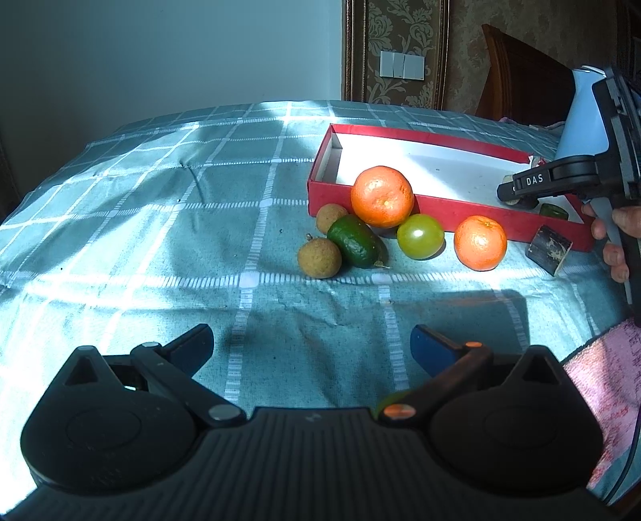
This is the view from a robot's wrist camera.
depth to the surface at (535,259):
20.3 cm
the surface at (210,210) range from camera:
27.2 cm
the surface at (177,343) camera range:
10.4 cm
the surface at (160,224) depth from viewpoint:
25.6 cm
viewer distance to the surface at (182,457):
4.3 cm
